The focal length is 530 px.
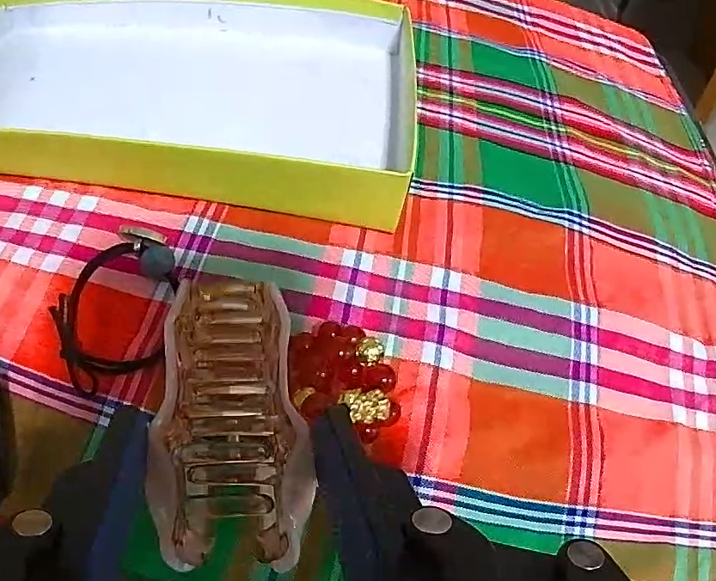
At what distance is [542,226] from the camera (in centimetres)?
23.8

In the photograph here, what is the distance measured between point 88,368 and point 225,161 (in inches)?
3.66

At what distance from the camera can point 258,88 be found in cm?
26.4

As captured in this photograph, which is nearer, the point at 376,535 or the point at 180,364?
the point at 376,535

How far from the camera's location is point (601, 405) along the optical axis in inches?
7.62

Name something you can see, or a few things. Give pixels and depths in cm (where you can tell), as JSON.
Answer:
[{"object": "black hair tie", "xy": [108, 304]}, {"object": "empty yellow-green box", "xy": [143, 164], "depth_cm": 19.8}, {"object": "red bead bracelet", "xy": [341, 373]}]

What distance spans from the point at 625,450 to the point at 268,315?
5.87 inches

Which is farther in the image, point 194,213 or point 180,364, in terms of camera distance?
point 194,213

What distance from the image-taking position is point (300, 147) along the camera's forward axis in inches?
9.53

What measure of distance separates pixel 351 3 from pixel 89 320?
0.230 meters

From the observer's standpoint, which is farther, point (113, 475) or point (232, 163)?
point (232, 163)

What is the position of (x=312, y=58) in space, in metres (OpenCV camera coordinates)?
(-0.021, -0.134, 0.287)

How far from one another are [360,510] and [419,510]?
0.034ft

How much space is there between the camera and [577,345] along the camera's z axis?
20.6 cm

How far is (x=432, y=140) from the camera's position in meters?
0.262

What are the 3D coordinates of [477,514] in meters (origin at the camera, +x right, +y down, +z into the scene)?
(0.043, 0.073, 0.163)

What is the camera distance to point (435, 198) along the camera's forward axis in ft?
0.780

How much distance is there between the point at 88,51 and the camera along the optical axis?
0.884ft
